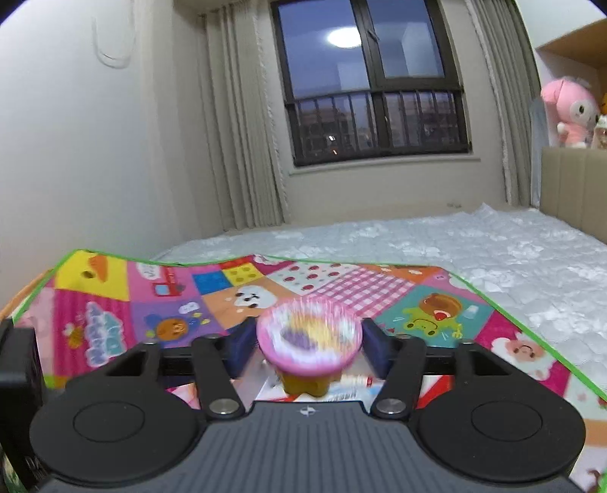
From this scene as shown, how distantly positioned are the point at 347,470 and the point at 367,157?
2158 mm

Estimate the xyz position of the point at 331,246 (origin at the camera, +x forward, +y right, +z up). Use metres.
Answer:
(1.001, 0.079, 0.032)

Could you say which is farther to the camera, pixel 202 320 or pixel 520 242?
pixel 520 242

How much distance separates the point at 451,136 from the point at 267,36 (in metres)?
1.658

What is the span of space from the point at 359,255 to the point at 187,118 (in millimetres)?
1587

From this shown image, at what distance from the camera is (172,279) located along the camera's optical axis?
2.385 ft

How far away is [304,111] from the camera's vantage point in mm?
1986

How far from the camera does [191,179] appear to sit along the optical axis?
1.701 meters

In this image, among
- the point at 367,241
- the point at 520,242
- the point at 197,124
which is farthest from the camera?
the point at 197,124

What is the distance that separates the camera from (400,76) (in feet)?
5.764

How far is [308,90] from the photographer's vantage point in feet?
6.365

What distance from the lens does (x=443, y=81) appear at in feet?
5.527

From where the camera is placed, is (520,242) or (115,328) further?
(520,242)

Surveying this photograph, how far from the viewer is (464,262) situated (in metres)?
0.696

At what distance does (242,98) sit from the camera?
1.838 m

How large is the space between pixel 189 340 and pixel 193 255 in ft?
2.333

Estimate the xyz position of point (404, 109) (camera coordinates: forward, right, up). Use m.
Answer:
(1.848, 0.725, 1.100)

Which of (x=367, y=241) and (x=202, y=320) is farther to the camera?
(x=367, y=241)

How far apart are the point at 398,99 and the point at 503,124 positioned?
83.0 centimetres

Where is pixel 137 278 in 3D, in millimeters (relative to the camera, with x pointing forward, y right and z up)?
(645, -448, -61)

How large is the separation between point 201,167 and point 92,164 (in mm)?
1021

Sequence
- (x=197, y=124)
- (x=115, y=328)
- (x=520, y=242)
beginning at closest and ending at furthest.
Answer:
(x=115, y=328)
(x=520, y=242)
(x=197, y=124)

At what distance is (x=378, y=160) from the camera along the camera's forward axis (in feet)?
6.376
